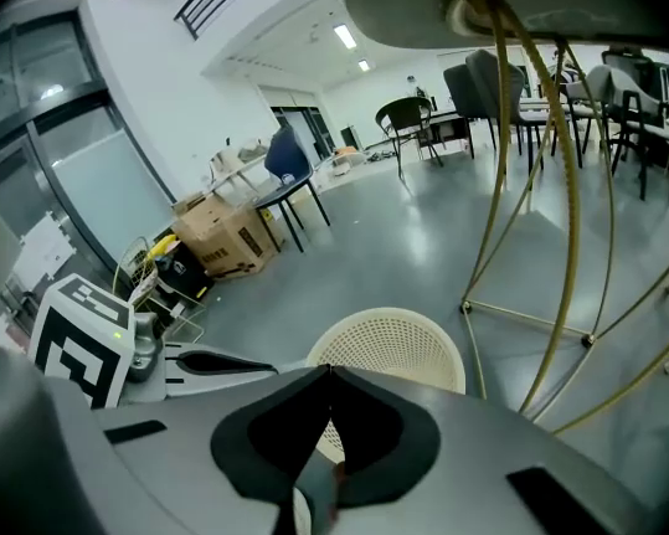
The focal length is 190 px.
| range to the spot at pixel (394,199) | 5 feet. |
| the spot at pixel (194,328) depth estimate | 4 feet. |
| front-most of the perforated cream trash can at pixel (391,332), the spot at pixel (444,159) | The perforated cream trash can at pixel (391,332). |
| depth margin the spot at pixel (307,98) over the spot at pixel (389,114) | 11 feet. |
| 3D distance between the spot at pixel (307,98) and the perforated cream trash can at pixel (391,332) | 23 feet. |
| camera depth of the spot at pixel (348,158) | 16 feet. |
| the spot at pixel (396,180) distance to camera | 6 feet. |
